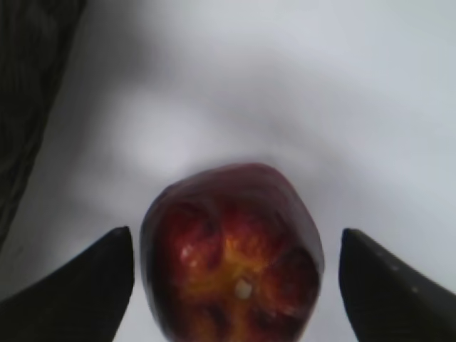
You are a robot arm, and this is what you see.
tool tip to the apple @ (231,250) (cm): 2.2
